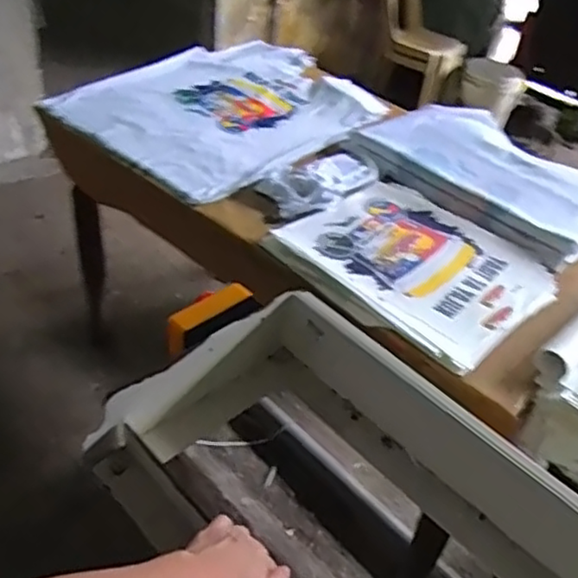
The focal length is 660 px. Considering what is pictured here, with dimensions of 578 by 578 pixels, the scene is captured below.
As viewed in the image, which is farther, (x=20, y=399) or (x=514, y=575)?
(x=20, y=399)

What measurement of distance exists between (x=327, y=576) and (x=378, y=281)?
768mm

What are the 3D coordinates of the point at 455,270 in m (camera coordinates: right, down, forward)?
(0.293, -0.033, 1.167)

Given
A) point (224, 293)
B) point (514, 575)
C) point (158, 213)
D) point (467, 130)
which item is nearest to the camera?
point (514, 575)

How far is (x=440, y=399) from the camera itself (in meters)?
0.891

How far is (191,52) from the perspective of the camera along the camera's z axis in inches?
69.72

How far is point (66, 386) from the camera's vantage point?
171.2 centimetres

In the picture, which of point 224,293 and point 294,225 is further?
point 294,225

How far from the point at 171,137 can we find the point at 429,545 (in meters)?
0.980

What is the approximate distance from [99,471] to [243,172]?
77.2 cm

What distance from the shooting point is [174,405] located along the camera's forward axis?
79.6 cm

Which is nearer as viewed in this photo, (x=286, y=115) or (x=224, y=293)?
(x=224, y=293)

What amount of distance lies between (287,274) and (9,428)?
988 mm

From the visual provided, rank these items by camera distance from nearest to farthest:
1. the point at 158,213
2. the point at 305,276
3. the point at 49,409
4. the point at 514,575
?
1. the point at 514,575
2. the point at 305,276
3. the point at 158,213
4. the point at 49,409

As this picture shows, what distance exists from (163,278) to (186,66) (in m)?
0.730

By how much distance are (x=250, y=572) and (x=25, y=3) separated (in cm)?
227.6

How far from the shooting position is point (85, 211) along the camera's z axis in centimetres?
165.8

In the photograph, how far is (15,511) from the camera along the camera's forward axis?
1.659 m

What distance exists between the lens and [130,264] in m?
2.079

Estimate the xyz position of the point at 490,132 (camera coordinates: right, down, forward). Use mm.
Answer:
(475, -370, 1550)

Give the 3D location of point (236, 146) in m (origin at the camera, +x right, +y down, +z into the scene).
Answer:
(-0.113, -0.306, 1.407)

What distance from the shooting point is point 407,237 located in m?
1.234

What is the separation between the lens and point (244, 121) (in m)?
1.506
